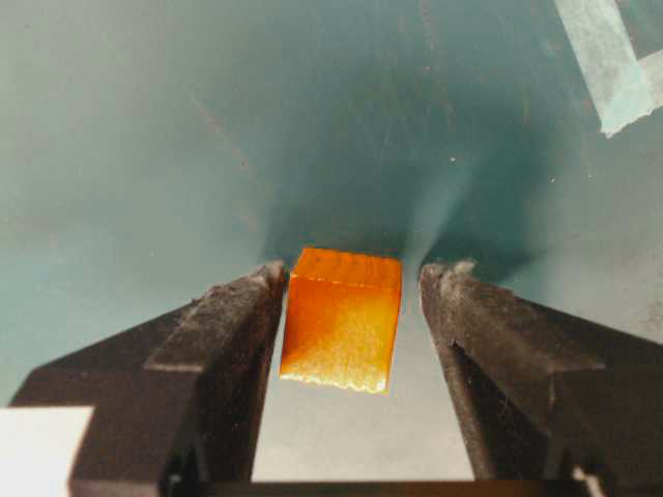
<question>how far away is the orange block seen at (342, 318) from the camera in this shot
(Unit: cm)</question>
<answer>14.7</answer>
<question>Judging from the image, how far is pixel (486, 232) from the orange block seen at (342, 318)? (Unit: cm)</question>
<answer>4.3</answer>
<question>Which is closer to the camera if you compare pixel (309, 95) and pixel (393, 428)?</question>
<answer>pixel (309, 95)</answer>
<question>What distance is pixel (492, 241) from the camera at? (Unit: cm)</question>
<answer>16.2</answer>
